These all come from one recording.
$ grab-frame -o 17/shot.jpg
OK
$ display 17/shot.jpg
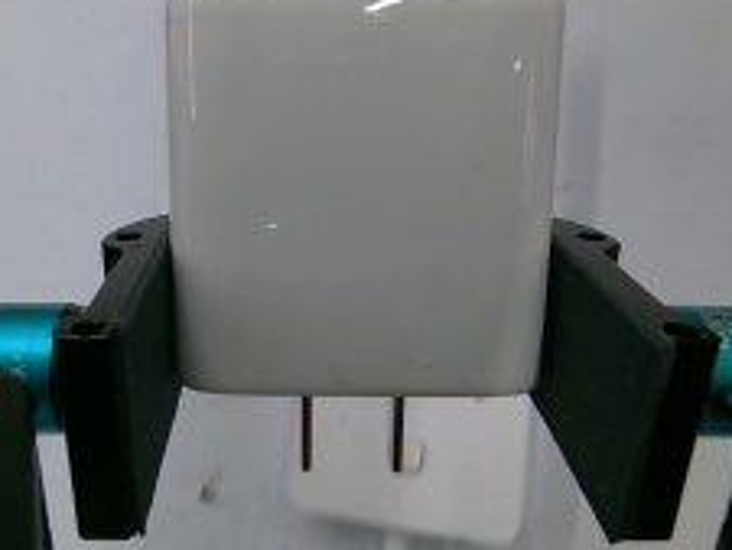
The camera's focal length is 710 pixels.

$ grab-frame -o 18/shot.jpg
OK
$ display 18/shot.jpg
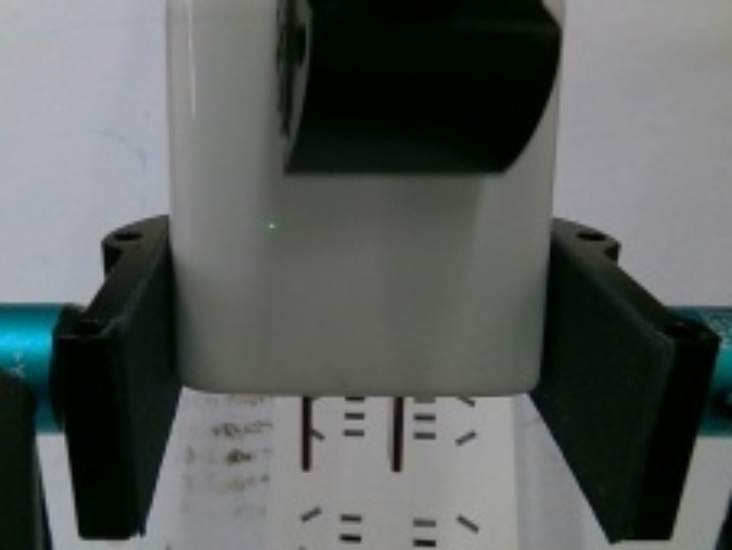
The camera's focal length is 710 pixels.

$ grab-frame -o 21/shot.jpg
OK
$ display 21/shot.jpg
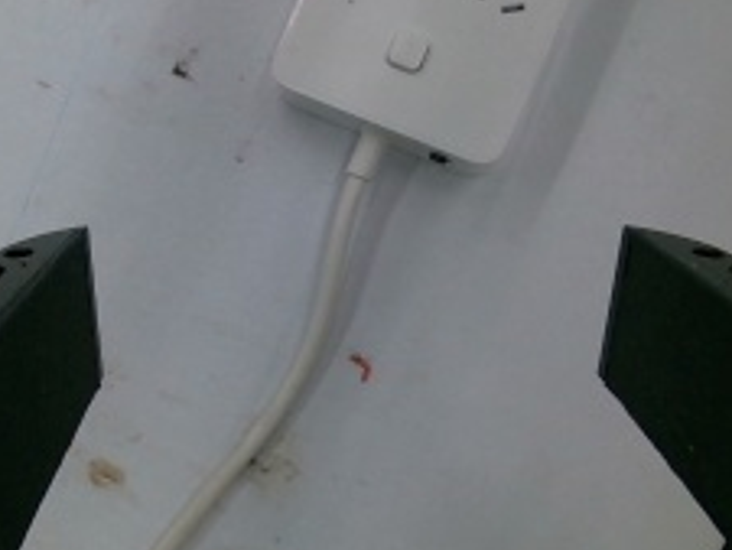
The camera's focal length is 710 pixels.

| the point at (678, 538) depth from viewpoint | 274 millimetres |
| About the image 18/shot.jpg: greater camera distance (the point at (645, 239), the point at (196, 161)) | The point at (645, 239) |
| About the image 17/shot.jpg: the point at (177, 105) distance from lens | 82 millimetres |
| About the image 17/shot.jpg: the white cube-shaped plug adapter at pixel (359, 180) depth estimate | 83 millimetres |
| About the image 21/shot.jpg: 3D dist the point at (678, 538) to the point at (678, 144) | 145 millimetres |
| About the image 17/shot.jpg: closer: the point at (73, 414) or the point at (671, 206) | The point at (73, 414) |
